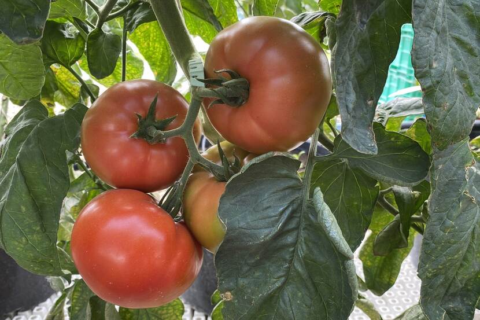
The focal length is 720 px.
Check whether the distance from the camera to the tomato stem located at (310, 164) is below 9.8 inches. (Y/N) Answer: N
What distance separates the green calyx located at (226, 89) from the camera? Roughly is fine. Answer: 16 inches
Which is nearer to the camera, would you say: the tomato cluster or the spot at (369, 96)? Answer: The spot at (369, 96)
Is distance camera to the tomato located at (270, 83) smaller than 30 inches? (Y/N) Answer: Y
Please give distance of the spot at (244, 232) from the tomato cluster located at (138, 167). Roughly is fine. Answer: 4 inches
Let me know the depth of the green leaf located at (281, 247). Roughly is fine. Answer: 16 inches
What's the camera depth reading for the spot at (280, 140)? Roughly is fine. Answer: 17 inches
